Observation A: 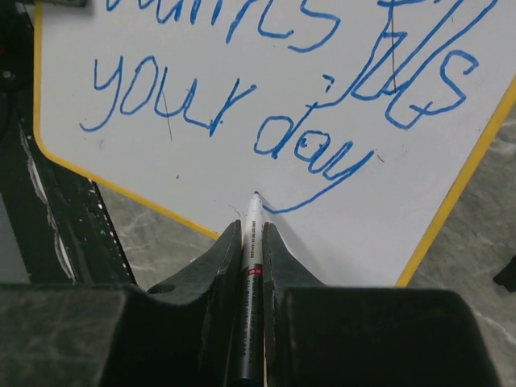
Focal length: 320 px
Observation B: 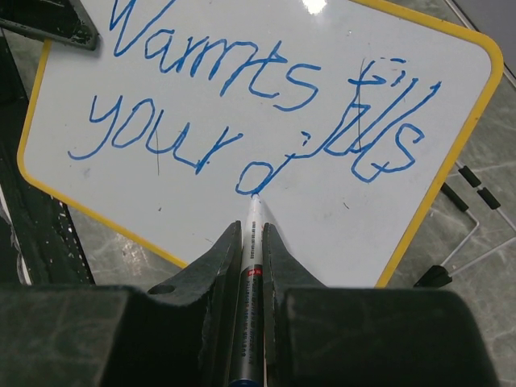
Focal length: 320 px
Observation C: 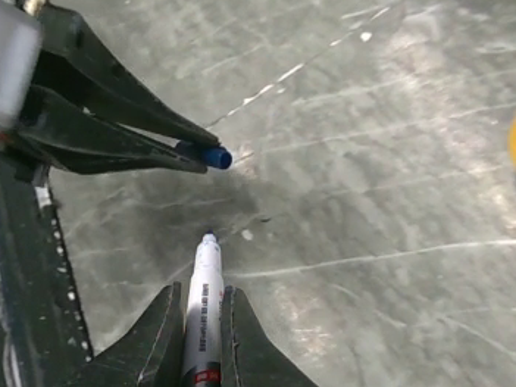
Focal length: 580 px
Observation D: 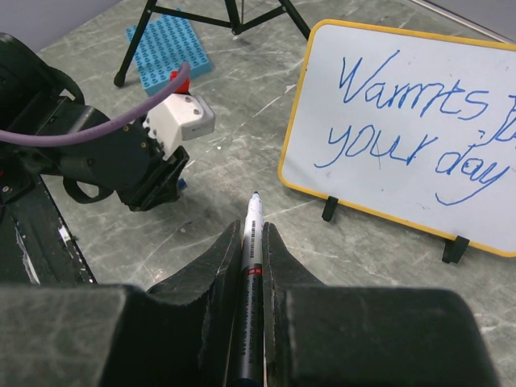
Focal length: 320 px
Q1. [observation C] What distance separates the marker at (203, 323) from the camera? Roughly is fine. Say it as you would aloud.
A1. Fourteen centimetres.

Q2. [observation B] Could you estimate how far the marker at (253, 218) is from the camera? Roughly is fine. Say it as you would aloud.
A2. Sixteen centimetres.

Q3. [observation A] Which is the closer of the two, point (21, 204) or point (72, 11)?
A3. Point (72, 11).

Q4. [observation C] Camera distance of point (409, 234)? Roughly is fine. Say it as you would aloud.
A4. Thirty-two centimetres.

